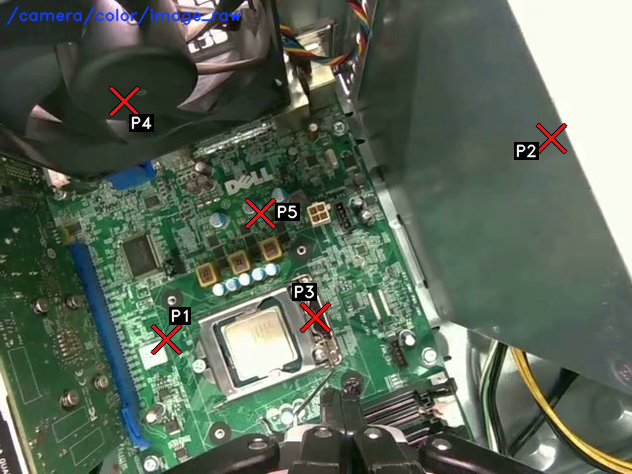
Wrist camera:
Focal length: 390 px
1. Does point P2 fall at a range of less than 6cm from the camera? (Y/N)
N
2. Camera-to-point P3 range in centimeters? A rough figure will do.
The estimated depth of point P3 from the camera is 21cm.
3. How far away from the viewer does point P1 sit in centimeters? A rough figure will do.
The range from the camera to point P1 is 21cm.
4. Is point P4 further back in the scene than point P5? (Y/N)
N
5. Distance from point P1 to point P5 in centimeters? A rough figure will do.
The distance from point P5 to point P1 is 9cm.
